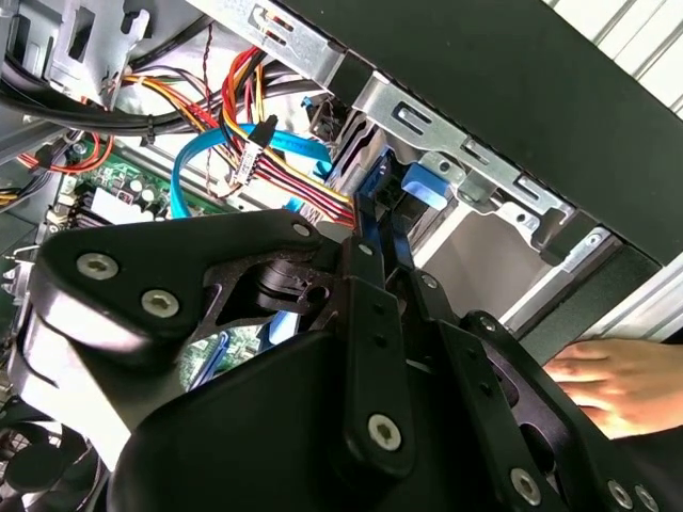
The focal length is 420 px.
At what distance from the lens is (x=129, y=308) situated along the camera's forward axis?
0.218 feet

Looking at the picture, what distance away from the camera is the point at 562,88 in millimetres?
117

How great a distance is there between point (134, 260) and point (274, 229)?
3.8cm

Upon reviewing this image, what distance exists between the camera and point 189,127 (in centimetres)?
24.1

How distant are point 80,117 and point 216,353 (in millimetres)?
237

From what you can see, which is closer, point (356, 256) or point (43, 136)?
point (356, 256)

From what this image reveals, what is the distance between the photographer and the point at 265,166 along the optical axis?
149 mm

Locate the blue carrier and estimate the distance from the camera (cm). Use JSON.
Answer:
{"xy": [410, 191], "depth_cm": 14.7}

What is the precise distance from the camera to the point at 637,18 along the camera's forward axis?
0.863ft

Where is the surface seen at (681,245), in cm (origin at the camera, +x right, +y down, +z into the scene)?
(11.6, -0.3, 14.2)

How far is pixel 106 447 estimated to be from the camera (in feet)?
0.22

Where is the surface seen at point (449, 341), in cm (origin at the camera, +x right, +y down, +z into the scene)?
(2.5, 2.0, 9.5)

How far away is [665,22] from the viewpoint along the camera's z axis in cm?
26.4

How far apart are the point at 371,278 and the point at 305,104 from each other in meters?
0.20

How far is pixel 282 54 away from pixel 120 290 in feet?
0.27

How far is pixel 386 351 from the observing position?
0.269ft

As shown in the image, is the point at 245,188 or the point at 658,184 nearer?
the point at 658,184

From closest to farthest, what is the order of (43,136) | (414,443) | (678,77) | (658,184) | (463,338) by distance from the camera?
(414,443), (463,338), (658,184), (43,136), (678,77)
